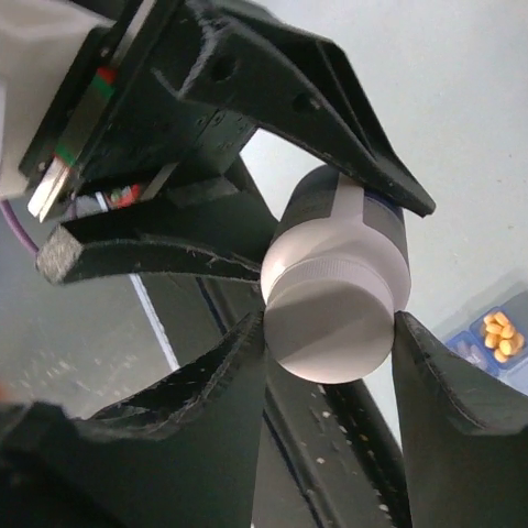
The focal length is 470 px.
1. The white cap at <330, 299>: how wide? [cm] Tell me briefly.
In reality, the white cap at <330, 299> is 3.6 cm wide.
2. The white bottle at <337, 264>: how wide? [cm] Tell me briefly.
In reality, the white bottle at <337, 264> is 4.7 cm wide.
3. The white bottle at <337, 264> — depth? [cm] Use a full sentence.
Along the camera's viewing axis, the white bottle at <337, 264> is 13.4 cm out.
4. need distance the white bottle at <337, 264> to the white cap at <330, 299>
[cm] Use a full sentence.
The straight-line distance between the white bottle at <337, 264> and the white cap at <330, 299> is 1.0 cm.
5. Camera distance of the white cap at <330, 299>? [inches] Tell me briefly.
The depth of the white cap at <330, 299> is 5.2 in.
